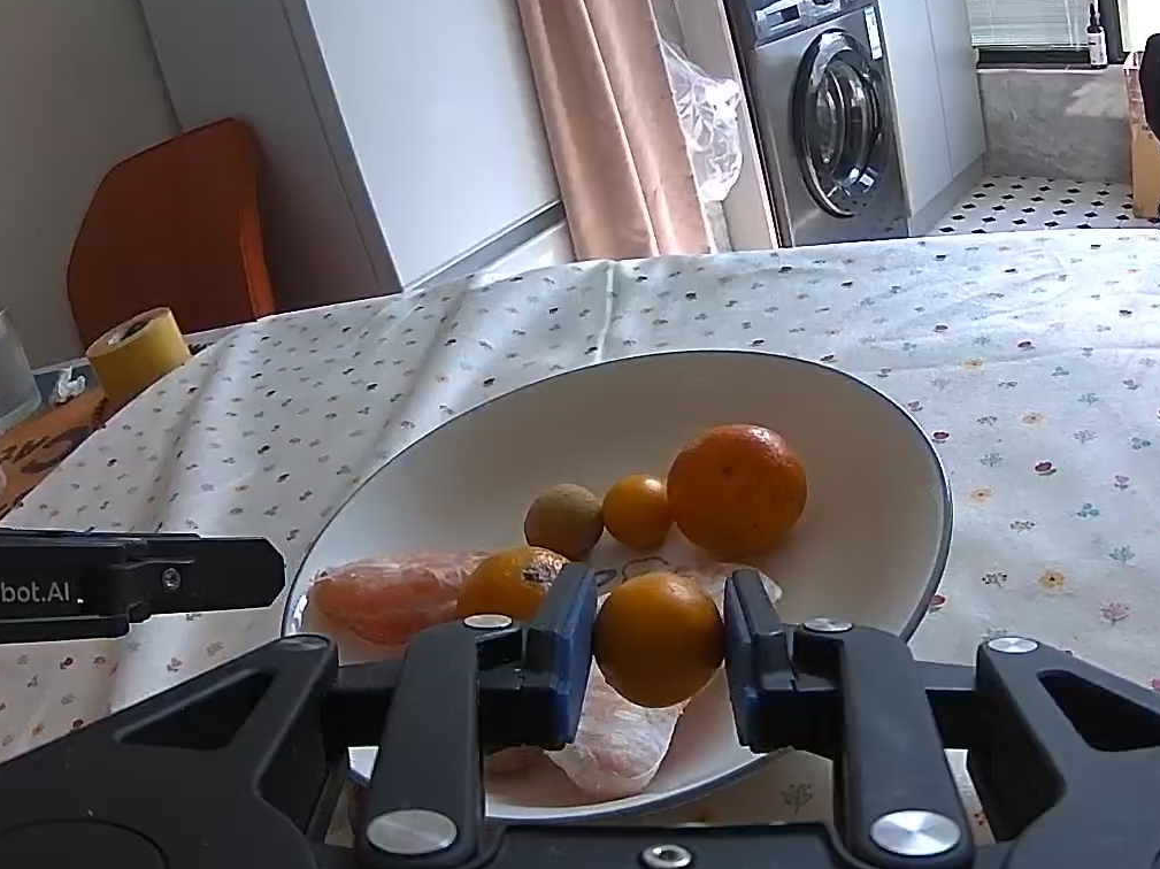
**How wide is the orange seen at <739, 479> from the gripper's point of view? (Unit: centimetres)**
~4.3 cm

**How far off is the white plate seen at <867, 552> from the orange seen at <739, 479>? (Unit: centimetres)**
~4.4 cm

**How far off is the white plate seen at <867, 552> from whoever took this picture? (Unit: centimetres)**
~23.7 cm

